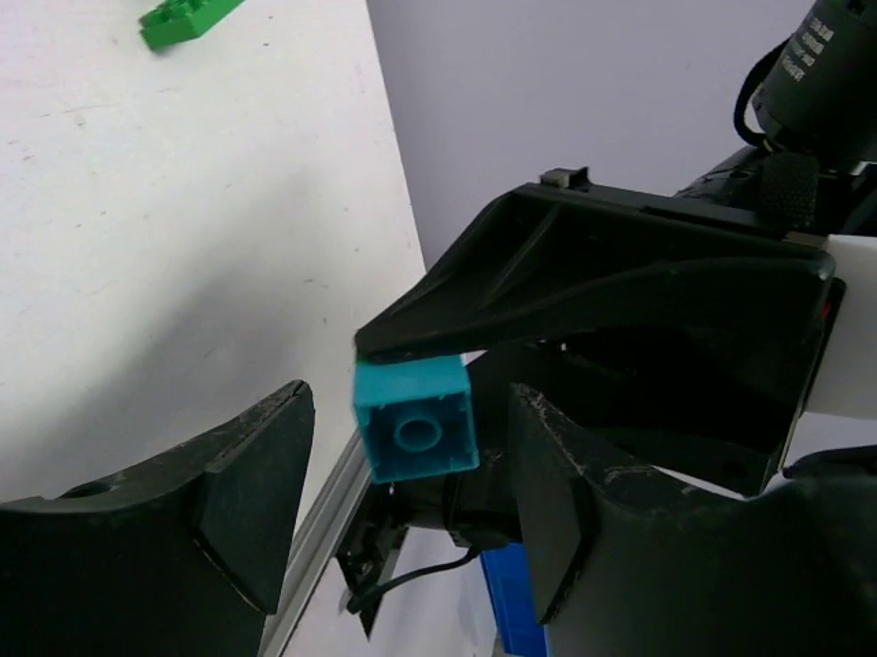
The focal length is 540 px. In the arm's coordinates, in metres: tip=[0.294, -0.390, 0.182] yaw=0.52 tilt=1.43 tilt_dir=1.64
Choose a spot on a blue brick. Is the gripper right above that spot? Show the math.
Blue brick: at (413, 407)
Going straight down, the gripper lands at: (408, 394)
Gap right in the picture ≈ 0.002 m
Gap up in the picture ≈ -0.003 m
Picture right, in the arm's axes = (cos(yaw), sin(yaw)) = (cos(0.52), sin(0.52)) = (0.868, 0.497)
Picture up, in the arm's axes = (-sin(yaw), cos(yaw)) = (-0.497, 0.868)
Move = gap right · picture right + gap up · picture up = 0.002 · (0.868, 0.497) + (-0.003) · (-0.497, 0.868) = (0.003, -0.002) m
Goal = tip + move = (0.294, -0.390) + (0.003, -0.002) = (0.297, -0.392) m
Distance to move = √(0.003² + (-0.002)²) = 0.004 m
Lined up (within 0.02 m)? 0.004 < 0.02, so yes
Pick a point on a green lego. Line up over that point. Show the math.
Green lego: at (184, 26)
Going straight down, the gripper lands at: (408, 394)
Gap right in the picture ≈ 0.032 m (as if seen from straight overhead; perspective puts the point's pixel left of the landing spot)
Gap up in the picture ≈ 0.185 m
Picture right, in the arm's axes = (cos(yaw), sin(yaw)) = (cos(0.52), sin(0.52)) = (0.868, 0.497)
Picture up, in the arm's axes = (-sin(yaw), cos(yaw)) = (-0.497, 0.868)
Move = gap right · picture right + gap up · picture up = 0.032 · (0.868, 0.497) + 0.185 · (-0.497, 0.868) = (-0.064, 0.176) m
Goal = tip + move = (0.294, -0.390) + (-0.064, 0.176) = (0.230, -0.214) m
Distance to move = √((-0.064)² + 0.176²) = 0.187 m
Lined up before moving (within 0.02 m)? 0.187 ≥ 0.02, so no
